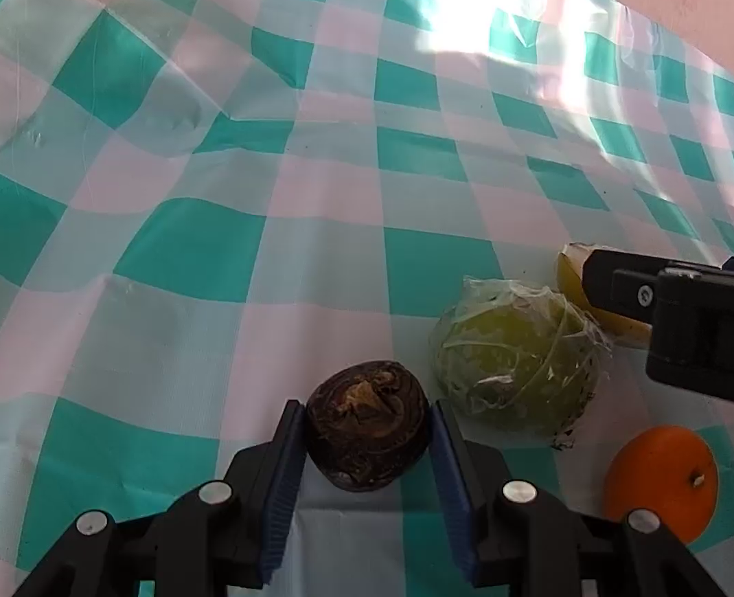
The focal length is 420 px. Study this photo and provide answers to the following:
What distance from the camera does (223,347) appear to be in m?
0.143

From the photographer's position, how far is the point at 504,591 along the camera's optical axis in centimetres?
9.8

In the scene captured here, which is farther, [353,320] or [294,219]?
[294,219]

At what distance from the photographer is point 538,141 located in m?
0.319

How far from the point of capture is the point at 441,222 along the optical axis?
21.4 cm

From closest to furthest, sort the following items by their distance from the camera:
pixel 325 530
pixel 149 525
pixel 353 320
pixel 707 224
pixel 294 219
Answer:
pixel 149 525 < pixel 325 530 < pixel 353 320 < pixel 294 219 < pixel 707 224

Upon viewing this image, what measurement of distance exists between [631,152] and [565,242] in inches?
9.06

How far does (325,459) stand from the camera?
10.8 centimetres

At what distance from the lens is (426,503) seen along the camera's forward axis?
11.6cm

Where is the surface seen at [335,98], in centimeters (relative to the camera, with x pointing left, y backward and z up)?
(2.5, -30.5, 15.7)

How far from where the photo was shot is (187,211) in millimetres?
186

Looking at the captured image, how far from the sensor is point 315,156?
23.9 cm

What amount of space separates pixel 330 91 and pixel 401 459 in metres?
0.295

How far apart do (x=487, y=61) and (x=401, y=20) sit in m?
0.096

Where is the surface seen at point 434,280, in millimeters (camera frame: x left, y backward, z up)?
(-30, -183, 8)

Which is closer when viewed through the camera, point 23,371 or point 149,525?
point 149,525

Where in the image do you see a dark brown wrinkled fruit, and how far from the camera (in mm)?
(369, 425), 106 mm

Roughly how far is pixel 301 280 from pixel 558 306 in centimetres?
9.9
